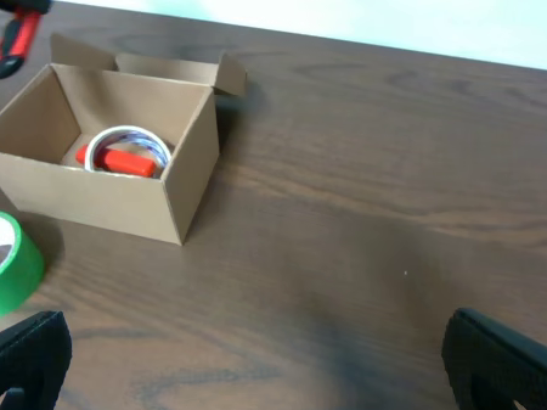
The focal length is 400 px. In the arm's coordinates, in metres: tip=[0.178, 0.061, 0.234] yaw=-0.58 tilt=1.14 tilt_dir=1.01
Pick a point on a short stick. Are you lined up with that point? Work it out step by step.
Short stick: pixel (131, 162)
Where the gripper would land if lowered vertically: below the picture
Gap right in the picture ≈ -0.139 m
Gap up in the picture ≈ 0.264 m
Picture right, in the arm's axes = (cos(yaw), sin(yaw)) = (cos(-0.58), sin(-0.58)) = (0.836, -0.548)
Picture up, in the arm's axes = (-sin(yaw), cos(yaw)) = (0.548, 0.836)
Move = gap right × picture right + gap up × picture up = -0.139 × (0.836, -0.548) + 0.264 × (0.548, 0.836) = (0.028, 0.297) m
New position = tip + move = (0.178, 0.061) + (0.028, 0.297) = (0.206, 0.358) m
Length of the move = √(0.028² + 0.297²) = 0.298 m
Lined up (within 0.02 m)? 0.298 ≥ 0.02, so no
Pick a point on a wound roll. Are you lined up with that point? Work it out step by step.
Wound roll: pixel (123, 135)
Where the gripper would land if lowered vertically: below the picture
Gap right in the picture ≈ -0.153 m
Gap up in the picture ≈ 0.296 m
Picture right, in the arm's axes = (cos(yaw), sin(yaw)) = (cos(-0.58), sin(-0.58)) = (0.836, -0.548)
Picture up, in the arm's axes = (-sin(yaw), cos(yaw)) = (0.548, 0.836)
Move = gap right × picture right + gap up × picture up = -0.153 × (0.836, -0.548) + 0.296 × (0.548, 0.836) = (0.034, 0.331) m
New position = tip + move = (0.178, 0.061) + (0.034, 0.331) = (0.212, 0.392) m
Length of the move = √(0.034² + 0.331²) = 0.333 m
Lined up (within 0.02 m)? 0.333 ≥ 0.02, so no
